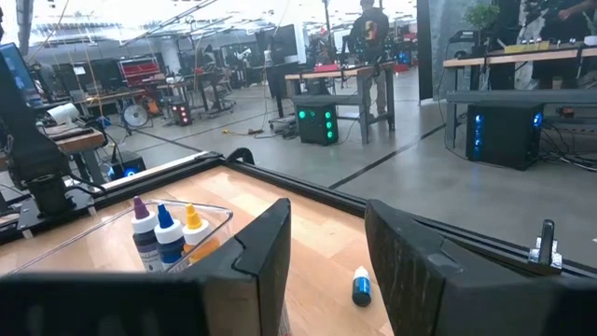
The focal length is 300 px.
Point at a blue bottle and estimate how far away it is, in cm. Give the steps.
Location: (169, 230)
Edge pixels: (156, 239), (183, 233)
Span in pixels = sqrt((183 - 156)^2 + (239 - 233)^2) = 28 px
Physical span: about 2.8 cm
Distance from the camera = focal length * physical span / span in pixels = 300 * 2.8 / 28 = 30.0 cm
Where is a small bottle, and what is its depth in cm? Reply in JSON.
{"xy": [196, 231], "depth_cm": 30.1}
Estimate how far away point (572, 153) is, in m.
2.38
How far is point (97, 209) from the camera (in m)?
0.64
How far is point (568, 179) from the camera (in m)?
2.08
